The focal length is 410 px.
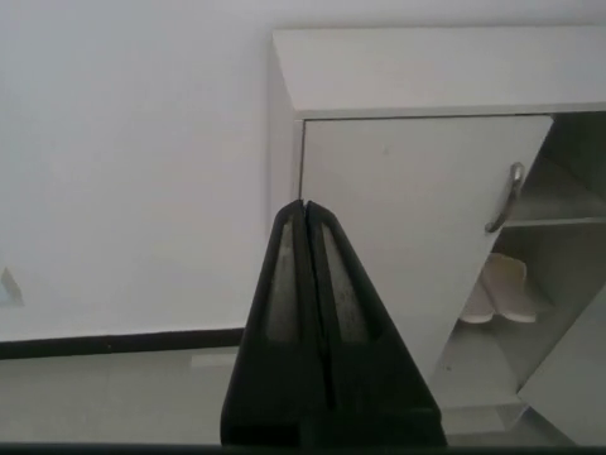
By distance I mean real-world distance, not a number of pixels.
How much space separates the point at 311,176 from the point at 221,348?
28.41 inches

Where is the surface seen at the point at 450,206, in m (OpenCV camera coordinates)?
(0.153, -0.022, 0.443)

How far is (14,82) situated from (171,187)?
0.880 ft

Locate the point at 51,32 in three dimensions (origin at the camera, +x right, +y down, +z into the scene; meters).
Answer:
(-0.335, -0.260, 0.522)

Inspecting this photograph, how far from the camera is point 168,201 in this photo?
0.713m

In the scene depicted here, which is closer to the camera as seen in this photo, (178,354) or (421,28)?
(421,28)

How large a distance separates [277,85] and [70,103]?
12.79 inches

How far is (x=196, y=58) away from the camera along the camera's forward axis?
1.882 ft

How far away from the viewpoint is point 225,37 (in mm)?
563

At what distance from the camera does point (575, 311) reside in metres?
0.704

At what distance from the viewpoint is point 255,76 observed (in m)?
0.601

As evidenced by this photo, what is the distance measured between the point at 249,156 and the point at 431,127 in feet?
1.211

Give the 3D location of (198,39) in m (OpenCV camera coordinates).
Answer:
(-0.144, -0.259, 0.559)

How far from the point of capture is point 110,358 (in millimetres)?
945

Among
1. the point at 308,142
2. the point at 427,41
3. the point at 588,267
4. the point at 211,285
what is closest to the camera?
the point at 308,142

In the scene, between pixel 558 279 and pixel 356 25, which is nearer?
pixel 356 25

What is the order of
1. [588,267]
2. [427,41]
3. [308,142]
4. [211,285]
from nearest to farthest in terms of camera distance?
1. [308,142]
2. [427,41]
3. [588,267]
4. [211,285]

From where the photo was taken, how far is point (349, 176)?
0.392m

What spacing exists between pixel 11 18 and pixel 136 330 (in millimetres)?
660

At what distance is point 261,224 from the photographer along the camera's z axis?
30.58 inches

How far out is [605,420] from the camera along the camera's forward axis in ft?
2.358

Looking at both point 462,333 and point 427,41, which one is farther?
point 462,333

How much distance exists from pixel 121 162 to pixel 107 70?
0.488ft
